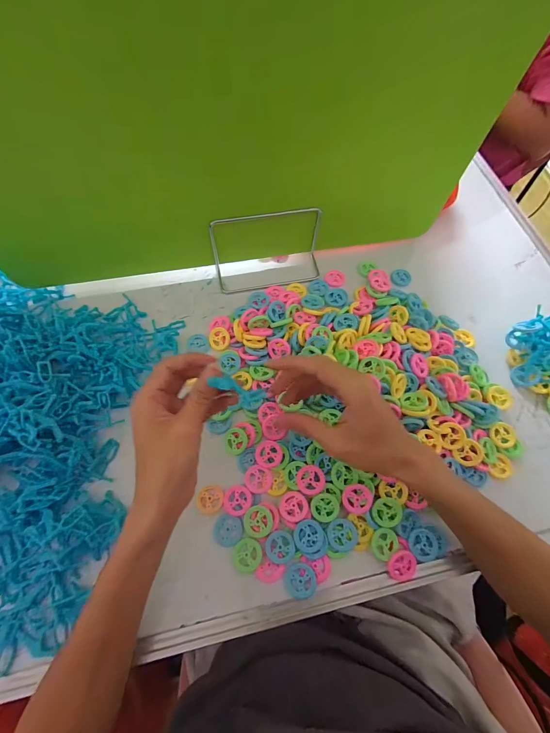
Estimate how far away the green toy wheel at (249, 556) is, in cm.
31.4
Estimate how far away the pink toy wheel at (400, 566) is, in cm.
31.2
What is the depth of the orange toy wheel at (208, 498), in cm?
33.7
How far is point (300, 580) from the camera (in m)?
0.301
